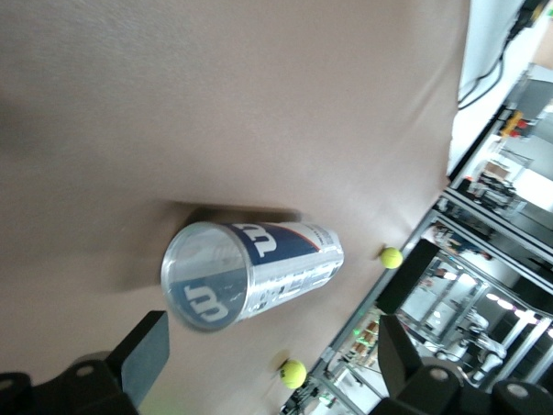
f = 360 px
- distance from camera to the can at column 226, row 273?
- around 25 centimetres
- What is the lateral distance, with direction, from the gripper tips to the can at column 226, row 273?
- 4 centimetres left
